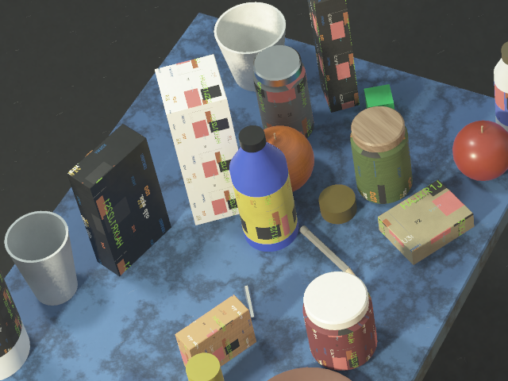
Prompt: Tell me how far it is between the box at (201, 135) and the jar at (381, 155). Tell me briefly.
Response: Looks like 21 cm.

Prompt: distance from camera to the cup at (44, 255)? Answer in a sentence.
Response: I'd estimate 201 cm.

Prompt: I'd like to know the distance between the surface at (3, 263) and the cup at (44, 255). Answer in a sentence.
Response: I get 86 cm.

